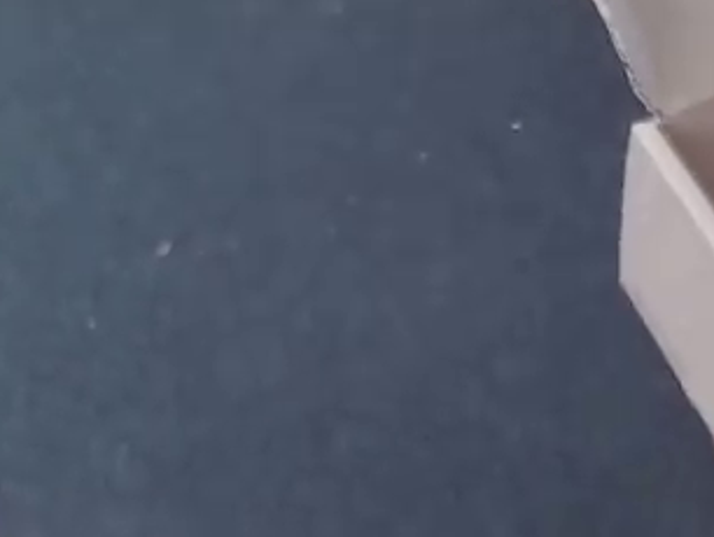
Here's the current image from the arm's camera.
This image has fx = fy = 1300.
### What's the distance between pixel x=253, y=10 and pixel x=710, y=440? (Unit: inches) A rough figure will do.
9 in

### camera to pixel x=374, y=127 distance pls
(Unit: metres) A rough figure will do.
Depth: 0.45 m.

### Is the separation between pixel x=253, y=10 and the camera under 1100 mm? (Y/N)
Y

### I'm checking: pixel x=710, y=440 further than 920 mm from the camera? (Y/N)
N

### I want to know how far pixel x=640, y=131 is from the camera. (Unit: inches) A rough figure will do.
The depth is 13 in.

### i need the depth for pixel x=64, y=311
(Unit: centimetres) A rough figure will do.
The camera is 43 cm from pixel x=64, y=311.

